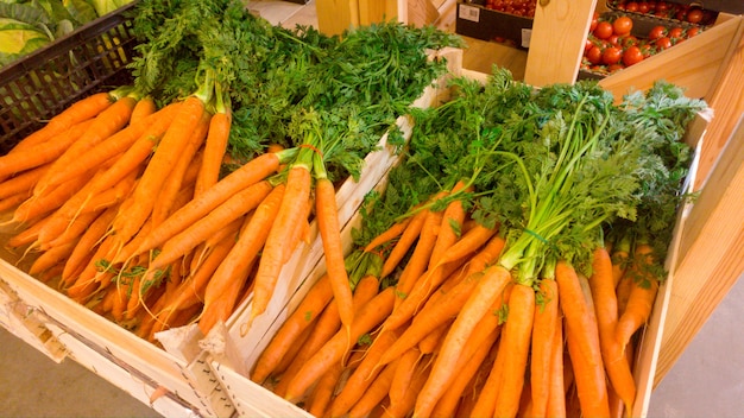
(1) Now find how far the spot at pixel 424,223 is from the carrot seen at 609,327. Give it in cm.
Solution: Approximately 21.6 centimetres.
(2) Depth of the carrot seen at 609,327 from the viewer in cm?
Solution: Its depth is about 55.8 centimetres.
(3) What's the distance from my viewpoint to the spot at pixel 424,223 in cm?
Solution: Roughly 64.6 centimetres from the viewpoint.
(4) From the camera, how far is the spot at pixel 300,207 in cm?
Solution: Depth: 58.0 centimetres.
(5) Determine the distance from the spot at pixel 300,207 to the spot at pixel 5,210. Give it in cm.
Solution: Looks like 36.5 centimetres.
